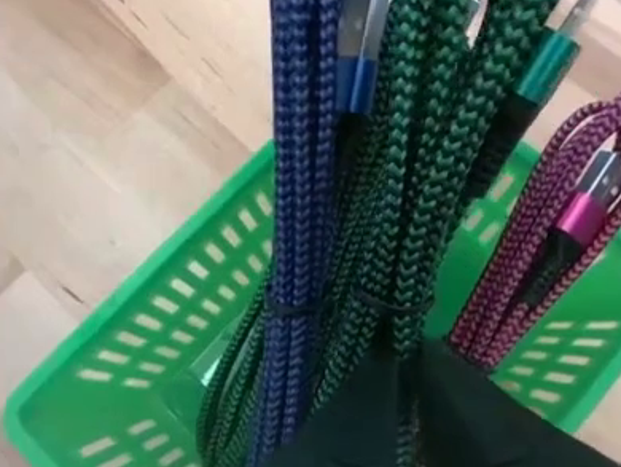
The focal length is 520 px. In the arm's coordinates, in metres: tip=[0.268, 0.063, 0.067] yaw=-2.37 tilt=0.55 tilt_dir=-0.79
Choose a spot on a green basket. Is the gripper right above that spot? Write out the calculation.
Green basket: pixel (93, 383)
Going straight down, the gripper lands at: (388, 369)
Error right in the picture ~ -0.086 m
Error up in the picture ~ -0.005 m
Picture right, in the arm's axes = (cos(yaw), sin(yaw)) = (cos(-2.37), sin(-2.37)) = (-0.717, -0.697)
Picture up, in the arm's axes = (-sin(yaw), cos(yaw)) = (0.697, -0.717)
Move = error right * picture right + error up * picture up = -0.086 * (-0.717, -0.697) + (-0.005) * (0.697, -0.717) = (0.058, 0.064) m
New position = tip + move = (0.268, 0.063) + (0.058, 0.064) = (0.326, 0.127) m
Length of the move = sqrt(0.058**2 + 0.064**2) = 0.086 m
Lined up (within 0.02 m)? 0.086 >= 0.02, so no
